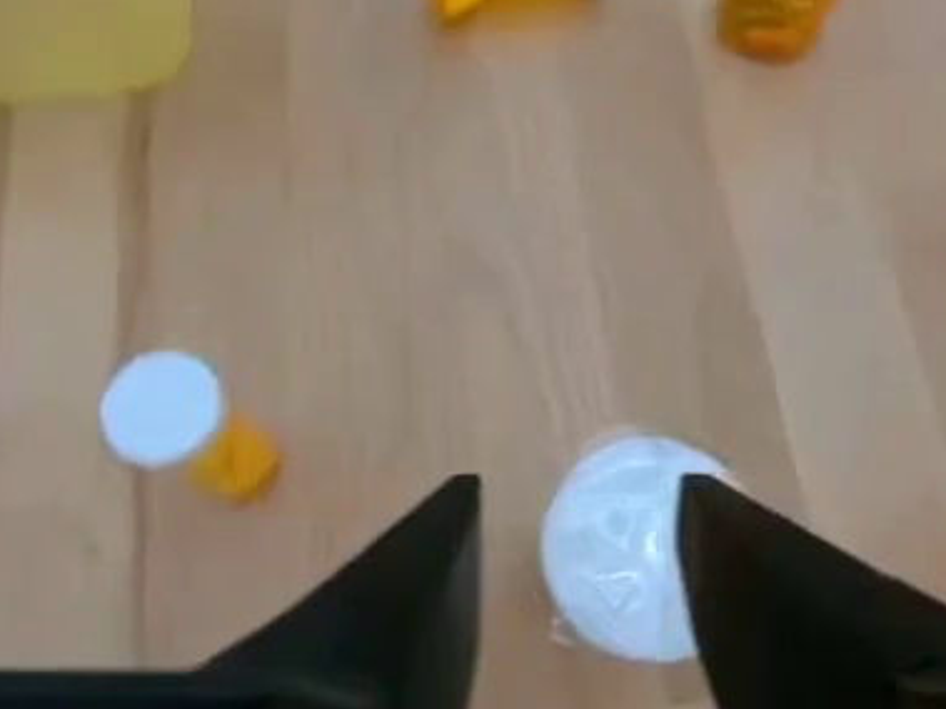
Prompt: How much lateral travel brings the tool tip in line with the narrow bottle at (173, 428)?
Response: 8.1 cm to the left.

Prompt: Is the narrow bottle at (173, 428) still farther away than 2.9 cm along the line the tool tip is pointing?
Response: Yes.

